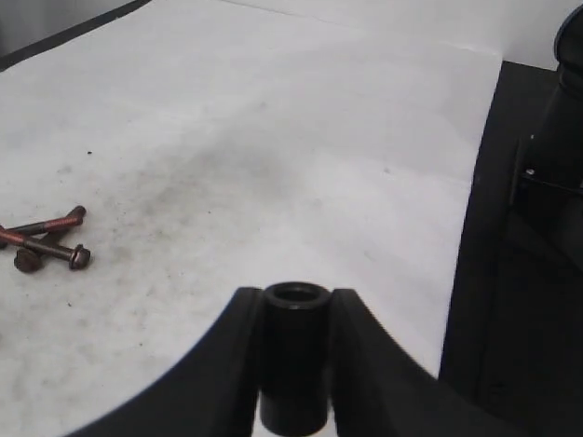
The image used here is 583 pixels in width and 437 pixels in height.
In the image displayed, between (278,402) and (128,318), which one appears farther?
(128,318)

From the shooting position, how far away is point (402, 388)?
0.075 meters

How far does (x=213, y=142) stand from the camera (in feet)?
1.591

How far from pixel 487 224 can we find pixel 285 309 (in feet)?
1.124

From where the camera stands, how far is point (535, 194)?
0.428 metres

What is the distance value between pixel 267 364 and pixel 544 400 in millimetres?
249

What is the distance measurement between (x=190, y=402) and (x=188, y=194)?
365 millimetres

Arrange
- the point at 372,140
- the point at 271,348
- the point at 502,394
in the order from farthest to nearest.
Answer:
the point at 372,140 → the point at 502,394 → the point at 271,348

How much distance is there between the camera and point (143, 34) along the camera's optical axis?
0.682 metres

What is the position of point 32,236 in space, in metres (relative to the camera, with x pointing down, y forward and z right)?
(0.014, 0.364, -0.203)

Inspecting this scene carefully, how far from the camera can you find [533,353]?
31.1 centimetres

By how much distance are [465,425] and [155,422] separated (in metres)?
0.041

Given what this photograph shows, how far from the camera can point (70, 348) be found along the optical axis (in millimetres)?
305

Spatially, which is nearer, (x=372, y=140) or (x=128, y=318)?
(x=128, y=318)

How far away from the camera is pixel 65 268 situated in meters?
0.353

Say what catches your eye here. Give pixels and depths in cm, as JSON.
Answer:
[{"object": "short black cylindrical sleeve", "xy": [293, 375], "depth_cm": 10.9}]

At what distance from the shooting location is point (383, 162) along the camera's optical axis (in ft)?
1.526

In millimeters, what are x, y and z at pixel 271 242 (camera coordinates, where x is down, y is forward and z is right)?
(20, 381, -17)
